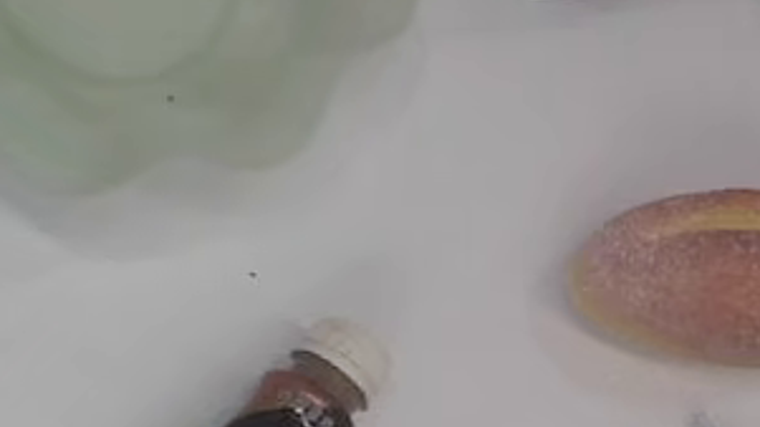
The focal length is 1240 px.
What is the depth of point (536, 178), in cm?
49.9
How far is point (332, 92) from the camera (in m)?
0.485
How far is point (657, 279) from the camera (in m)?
0.447
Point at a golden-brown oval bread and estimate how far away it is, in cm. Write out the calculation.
Location: (725, 279)
Endpoints: (714, 193), (714, 362)
Apparent size = 362 - 193 = 169 px
True size ≈ 6.2 cm
Depth = focal length · true size / apparent size = 1240 · 6.2 / 169 = 45.5 cm
